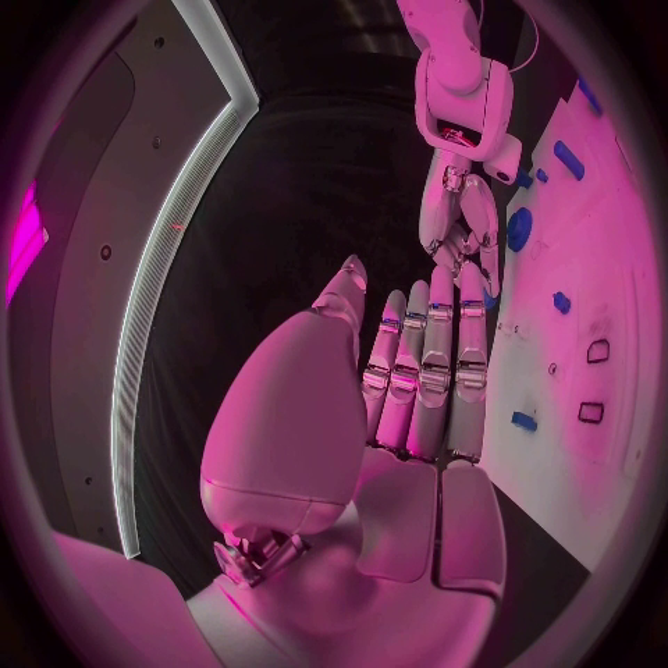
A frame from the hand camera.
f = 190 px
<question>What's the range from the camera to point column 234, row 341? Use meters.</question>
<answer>0.773</answer>
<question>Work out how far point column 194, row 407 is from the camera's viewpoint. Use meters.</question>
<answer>0.792</answer>
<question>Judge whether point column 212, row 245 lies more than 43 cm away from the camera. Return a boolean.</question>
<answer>true</answer>
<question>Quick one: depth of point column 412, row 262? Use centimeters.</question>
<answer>64.2</answer>
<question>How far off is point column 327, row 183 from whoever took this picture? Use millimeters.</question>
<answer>764</answer>
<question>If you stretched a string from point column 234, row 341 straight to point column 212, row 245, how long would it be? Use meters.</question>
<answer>0.497</answer>
